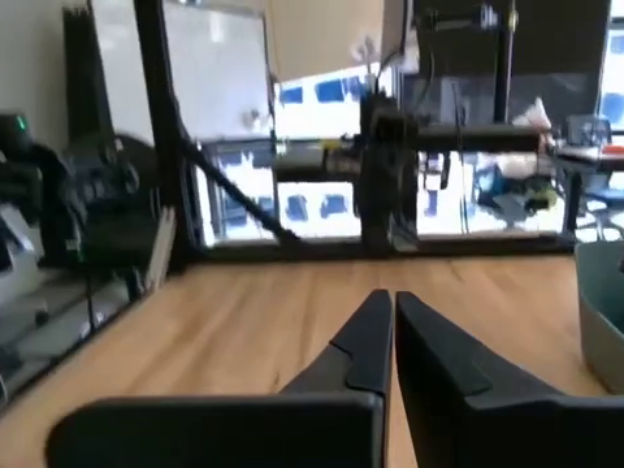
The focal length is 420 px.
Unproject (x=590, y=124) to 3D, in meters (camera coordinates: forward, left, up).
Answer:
(3.239, -2.313, 0.914)

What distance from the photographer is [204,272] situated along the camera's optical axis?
30.27 inches

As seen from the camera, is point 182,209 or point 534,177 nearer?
point 182,209

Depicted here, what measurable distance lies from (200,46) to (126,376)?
3.016 meters

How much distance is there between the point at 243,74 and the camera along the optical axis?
3.329 meters

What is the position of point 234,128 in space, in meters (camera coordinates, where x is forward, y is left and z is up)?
(3.352, 0.593, 0.828)

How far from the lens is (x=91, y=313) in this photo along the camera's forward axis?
0.627 m

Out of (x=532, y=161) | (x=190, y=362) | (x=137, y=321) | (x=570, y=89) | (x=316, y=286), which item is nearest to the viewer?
(x=190, y=362)

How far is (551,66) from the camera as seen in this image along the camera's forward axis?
3.231 meters

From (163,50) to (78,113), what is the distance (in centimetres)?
267.5

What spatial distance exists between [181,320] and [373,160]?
338 mm

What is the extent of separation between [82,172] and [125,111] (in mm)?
2061

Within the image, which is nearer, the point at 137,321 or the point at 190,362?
the point at 190,362

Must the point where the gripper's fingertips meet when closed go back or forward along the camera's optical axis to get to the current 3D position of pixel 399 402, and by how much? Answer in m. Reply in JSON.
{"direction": "forward", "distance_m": 0.264}

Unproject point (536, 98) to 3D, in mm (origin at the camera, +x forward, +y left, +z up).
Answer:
(3312, -1873, 1136)

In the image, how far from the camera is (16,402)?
17.02 inches

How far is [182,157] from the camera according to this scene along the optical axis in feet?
2.487

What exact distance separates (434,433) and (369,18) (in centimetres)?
379.2

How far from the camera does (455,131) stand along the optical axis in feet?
3.335

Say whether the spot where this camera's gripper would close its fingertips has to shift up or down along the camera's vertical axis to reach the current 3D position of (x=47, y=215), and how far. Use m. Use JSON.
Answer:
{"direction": "up", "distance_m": 0.054}

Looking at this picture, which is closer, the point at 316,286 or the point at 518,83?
the point at 316,286

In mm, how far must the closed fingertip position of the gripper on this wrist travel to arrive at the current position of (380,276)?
589

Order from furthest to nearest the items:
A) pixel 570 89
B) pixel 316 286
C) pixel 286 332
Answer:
pixel 570 89 > pixel 316 286 > pixel 286 332

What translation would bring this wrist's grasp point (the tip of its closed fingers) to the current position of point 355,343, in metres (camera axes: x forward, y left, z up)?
(-0.034, 0.014, 0.000)

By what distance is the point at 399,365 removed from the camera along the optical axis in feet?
0.307

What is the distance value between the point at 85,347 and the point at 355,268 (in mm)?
413

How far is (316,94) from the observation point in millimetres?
3493
